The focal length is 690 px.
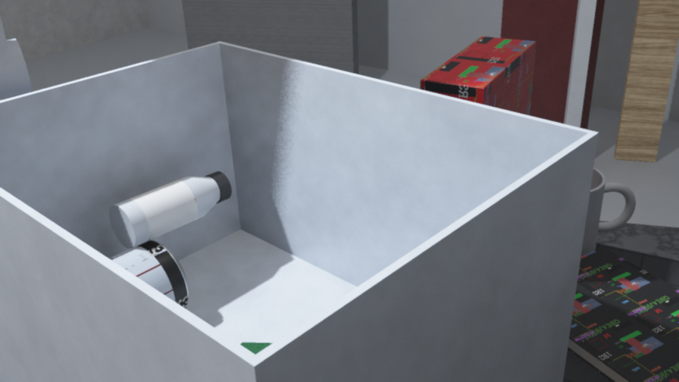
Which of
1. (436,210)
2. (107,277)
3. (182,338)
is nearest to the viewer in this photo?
(182,338)

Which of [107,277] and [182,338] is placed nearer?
[182,338]

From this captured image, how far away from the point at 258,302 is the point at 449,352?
0.31 metres

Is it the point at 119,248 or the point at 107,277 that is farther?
the point at 119,248

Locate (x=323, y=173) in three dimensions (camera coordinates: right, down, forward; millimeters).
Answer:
(-15, -16, 659)

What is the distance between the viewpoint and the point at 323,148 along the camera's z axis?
2.119 ft

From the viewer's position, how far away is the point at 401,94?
1.828 feet

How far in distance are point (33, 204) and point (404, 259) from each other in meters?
0.40

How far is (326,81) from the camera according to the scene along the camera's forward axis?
61.1cm

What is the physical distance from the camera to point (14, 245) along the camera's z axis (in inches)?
16.56

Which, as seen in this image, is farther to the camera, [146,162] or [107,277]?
[146,162]

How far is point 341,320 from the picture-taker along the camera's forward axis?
0.30m

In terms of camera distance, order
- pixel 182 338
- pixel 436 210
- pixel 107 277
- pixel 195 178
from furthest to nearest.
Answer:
pixel 195 178 > pixel 436 210 > pixel 107 277 > pixel 182 338

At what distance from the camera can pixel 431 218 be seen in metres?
0.58

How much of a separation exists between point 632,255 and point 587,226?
6.8 centimetres

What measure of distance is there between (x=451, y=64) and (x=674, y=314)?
0.30m

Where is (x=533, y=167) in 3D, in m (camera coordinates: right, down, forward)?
(0.139, -0.017, 0.496)

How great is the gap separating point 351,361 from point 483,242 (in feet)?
0.36

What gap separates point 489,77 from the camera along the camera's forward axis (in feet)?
1.97

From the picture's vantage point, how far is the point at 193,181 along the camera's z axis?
662mm

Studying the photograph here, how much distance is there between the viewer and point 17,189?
587 mm

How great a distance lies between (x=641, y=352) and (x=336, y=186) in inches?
11.78

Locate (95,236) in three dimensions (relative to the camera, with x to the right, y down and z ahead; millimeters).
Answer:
(-231, 44, 657)
